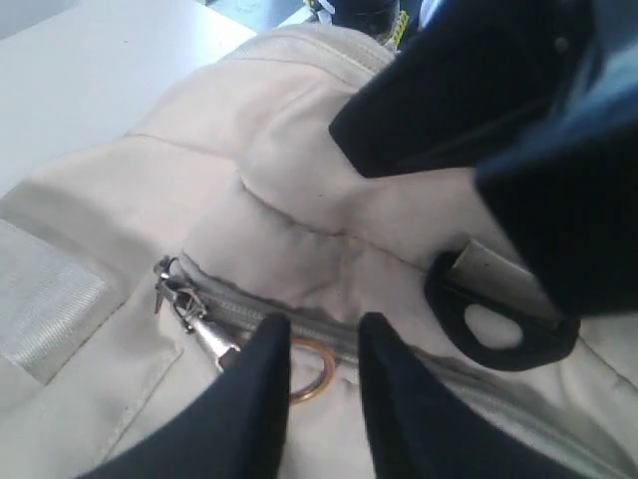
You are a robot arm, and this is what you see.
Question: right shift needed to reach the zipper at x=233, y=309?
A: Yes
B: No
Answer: B

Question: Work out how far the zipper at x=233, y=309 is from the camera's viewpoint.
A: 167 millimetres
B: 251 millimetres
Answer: A

